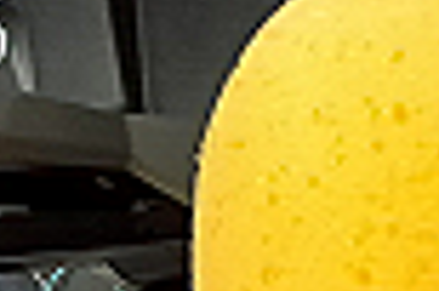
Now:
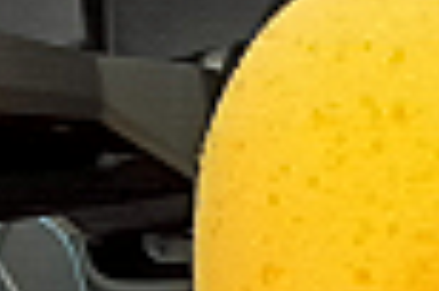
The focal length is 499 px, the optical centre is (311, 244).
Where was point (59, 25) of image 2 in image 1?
[102, 93]
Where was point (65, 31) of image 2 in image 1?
[107, 97]
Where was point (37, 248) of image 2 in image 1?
out of view
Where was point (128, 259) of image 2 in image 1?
out of view
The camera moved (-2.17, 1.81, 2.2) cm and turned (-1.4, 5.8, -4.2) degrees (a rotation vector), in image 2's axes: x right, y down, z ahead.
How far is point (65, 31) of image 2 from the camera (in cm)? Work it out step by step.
Same point in image 1: (107, 97)
Lens distortion: small
Corrected for the turn = (107, 97) rotated by (1.4, -5.8, 4.2) degrees = (56, 59)
Shift in y = 59 - 31 = 28 px
Pixels from centre = 59 - 244 = -185 px
Depth = (focal length * move down - pixels from centre * move ahead) / shift = (499 * 1.81 - (-185) * 2.2) / 28 = (903.19 - (-407)) / 28 = 1310.19 / 28 = 46.8 cm
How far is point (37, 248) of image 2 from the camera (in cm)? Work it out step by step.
Same point in image 1: out of view, so can't triangulate
Depth by eye ≈ 47.2 cm
